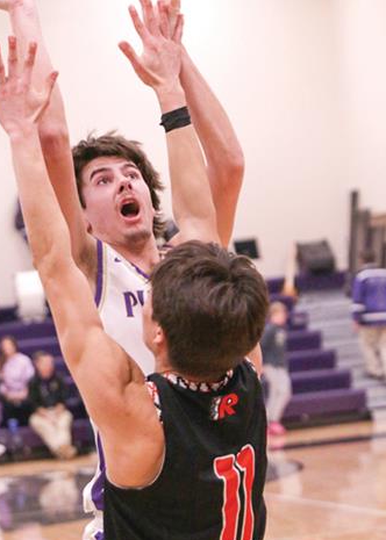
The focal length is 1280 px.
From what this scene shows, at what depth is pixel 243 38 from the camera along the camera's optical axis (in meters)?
18.9

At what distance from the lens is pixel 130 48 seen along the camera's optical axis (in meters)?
2.92

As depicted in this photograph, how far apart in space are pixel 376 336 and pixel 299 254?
332cm

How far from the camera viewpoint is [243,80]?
18.9m

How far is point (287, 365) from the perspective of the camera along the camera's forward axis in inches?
617

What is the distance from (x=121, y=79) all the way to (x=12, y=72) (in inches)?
619

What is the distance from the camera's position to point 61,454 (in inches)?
537

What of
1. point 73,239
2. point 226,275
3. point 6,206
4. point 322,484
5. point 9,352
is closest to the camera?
point 226,275

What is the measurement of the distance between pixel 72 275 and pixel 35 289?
14467 mm

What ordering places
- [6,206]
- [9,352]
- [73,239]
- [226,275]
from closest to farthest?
[226,275]
[73,239]
[9,352]
[6,206]

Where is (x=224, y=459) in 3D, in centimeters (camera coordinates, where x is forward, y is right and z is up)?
(244, 6, -36)

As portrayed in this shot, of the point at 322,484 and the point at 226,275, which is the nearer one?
the point at 226,275

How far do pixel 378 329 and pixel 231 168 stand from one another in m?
12.5

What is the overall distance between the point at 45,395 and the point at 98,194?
10889 millimetres

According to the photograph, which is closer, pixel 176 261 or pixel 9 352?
pixel 176 261

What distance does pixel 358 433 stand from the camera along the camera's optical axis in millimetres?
13096

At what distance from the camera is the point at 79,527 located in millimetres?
8795

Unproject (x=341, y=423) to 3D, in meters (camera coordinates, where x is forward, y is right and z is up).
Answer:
(14.43, 1.67, -1.73)

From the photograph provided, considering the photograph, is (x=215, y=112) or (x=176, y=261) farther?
(x=215, y=112)

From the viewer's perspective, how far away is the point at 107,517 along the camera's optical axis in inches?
96.2

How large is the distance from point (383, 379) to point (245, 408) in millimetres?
13767

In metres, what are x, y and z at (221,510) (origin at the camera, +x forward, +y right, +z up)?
(2.44, 0.05, -0.46)

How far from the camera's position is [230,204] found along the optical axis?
3286mm
